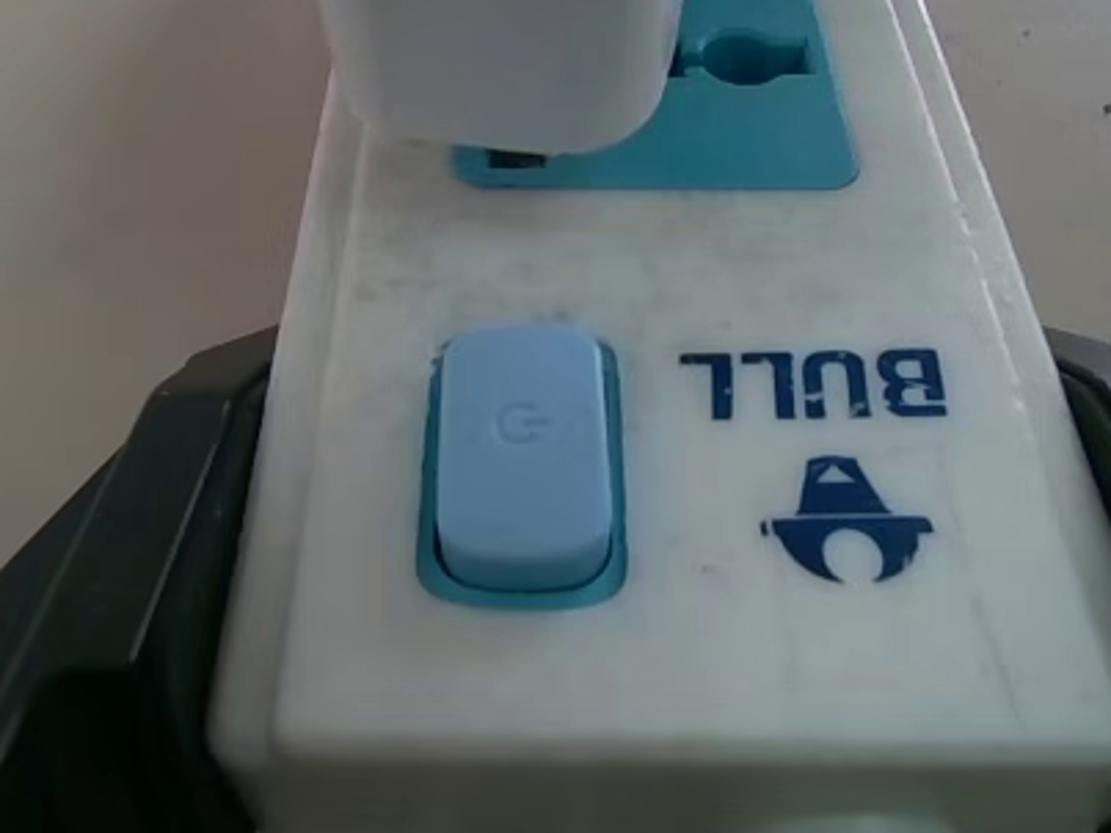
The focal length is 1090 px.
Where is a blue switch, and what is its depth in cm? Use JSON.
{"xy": [519, 431], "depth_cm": 7.1}
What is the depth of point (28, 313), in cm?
12.3
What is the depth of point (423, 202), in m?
0.089
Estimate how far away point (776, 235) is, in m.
0.085
